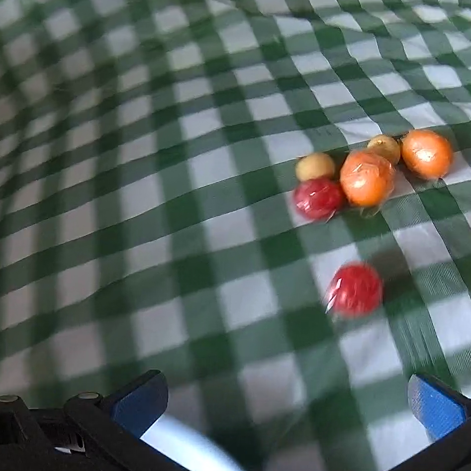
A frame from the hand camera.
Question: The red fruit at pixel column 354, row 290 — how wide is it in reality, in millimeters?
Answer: 32 mm.

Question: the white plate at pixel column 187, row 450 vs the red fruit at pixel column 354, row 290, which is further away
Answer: The red fruit.

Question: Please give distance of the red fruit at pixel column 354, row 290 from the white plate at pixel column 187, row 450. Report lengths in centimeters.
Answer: 12.5 cm.

